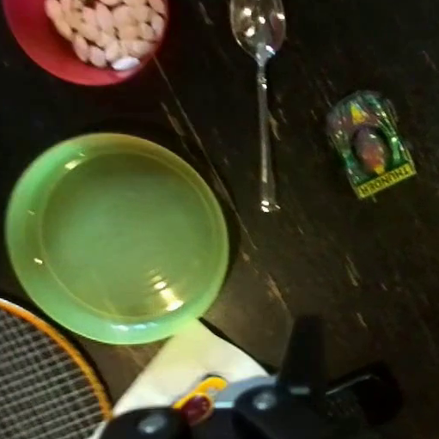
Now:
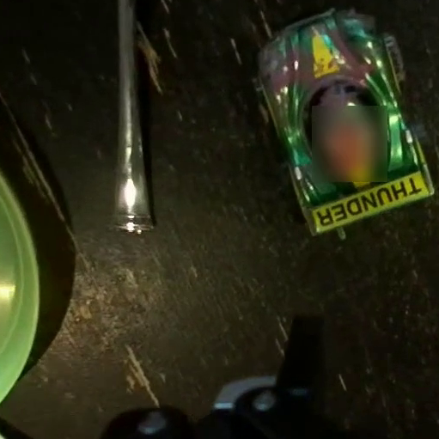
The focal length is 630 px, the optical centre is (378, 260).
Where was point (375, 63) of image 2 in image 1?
[382, 114]
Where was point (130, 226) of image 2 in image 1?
[267, 209]
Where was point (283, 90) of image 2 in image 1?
[339, 132]
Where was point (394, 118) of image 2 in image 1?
[394, 139]
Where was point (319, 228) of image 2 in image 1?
[361, 195]
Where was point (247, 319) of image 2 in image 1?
[330, 254]
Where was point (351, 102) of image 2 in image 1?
[372, 135]
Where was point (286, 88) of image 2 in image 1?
[340, 131]
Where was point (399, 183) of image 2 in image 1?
[398, 170]
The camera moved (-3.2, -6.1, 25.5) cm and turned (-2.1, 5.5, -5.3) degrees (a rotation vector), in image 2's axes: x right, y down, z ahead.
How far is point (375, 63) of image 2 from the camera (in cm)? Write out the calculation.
In image 1: (382, 114)
Lens distortion: small
With the camera's turn undone = (382, 114) rotated by (2.1, -5.5, 5.3) degrees = (336, 87)
Disparity in x = 336 − 375 = -39 px
Pixels from centre = 336 − 378 = -42 px
Depth = (focal length × move right − pixels from centre × move ahead) / disparity = (630 × (-3.2) − (-42) × 25.5) / (-39) = (-2016 − (-1071)) / (-39) = -945 / (-39) = 24.2 cm
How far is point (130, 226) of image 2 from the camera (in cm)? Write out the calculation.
In image 1: (267, 209)
Lens distortion: small
With the camera's turn undone = (267, 209) rotated by (2.1, -5.5, 5.3) degrees = (209, 171)
Disparity in x = 209 − 130 = 79 px
Pixels from centre = 209 − 378 = -169 px
Depth = (focal length × move right − pixels from centre × move ahead) / disparity = (630 × (-3.2) − (-169) × 25.5) / 79 = (-2016 − (-4309.5)) / 79 = 2293.5 / 79 = 29.0 cm
